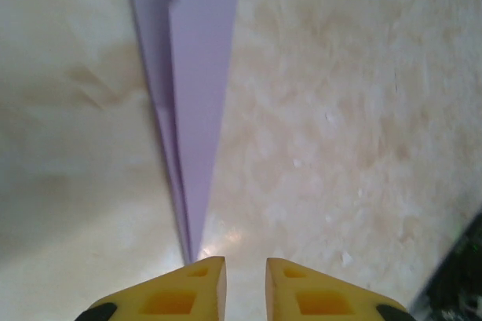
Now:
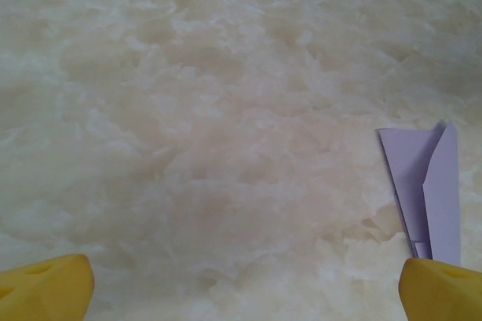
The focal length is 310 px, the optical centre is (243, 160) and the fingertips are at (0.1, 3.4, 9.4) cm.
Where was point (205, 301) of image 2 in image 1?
out of view
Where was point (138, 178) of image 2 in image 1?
out of view
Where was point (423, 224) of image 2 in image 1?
[166, 74]
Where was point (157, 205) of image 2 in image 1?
out of view
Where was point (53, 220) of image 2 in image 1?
out of view
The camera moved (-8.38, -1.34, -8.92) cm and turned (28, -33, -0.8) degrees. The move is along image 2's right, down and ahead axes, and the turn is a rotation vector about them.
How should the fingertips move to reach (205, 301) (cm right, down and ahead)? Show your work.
In image 1: out of view, so can't triangulate
Estimated depth ≈ 20.7 cm
Right of the camera = (x - centre x) × depth / focal length = (205 - 243) × 20.7 / 310 = -2.5 cm
Down from the camera = (y - centre y) × depth / focal length = (301 - 160) × 20.7 / 310 = 9.4 cm
Offset = (right, down, depth) - fingertips = (-2.5, 9.4, 20.7) - (0.1, 3.4, 9.4) = (-2.6, 6.0, 11.3) cm
Between the fingers? no
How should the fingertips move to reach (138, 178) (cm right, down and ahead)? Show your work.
In image 1: out of view, so can't triangulate
Estimated depth ≈ 24.0 cm
Right of the camera = (x - centre x) × depth / focal length = (138 - 243) × 24.0 / 310 = -8.1 cm
Down from the camera = (y - centre y) × depth / focal length = (178 - 160) × 24.0 / 310 = 1.4 cm
Offset = (right, down, depth) - fingertips = (-8.1, 1.4, 24.0) - (0.1, 3.4, 9.4) = (-8.2, -2.0, 14.6) cm
Between the fingers? no
